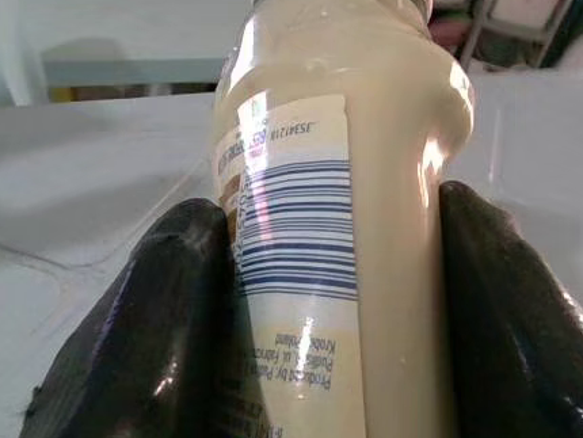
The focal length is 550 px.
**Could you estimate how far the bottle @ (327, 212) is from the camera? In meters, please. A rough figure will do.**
Roughly 0.07 meters.

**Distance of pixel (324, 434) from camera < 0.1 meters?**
yes

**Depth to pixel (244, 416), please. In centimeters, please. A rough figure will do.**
It's 7 centimeters away.

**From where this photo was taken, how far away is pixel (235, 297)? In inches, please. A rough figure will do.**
It's 3 inches away.

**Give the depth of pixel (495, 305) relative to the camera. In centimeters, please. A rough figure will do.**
It's about 7 centimeters away.

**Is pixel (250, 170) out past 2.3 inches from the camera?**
yes

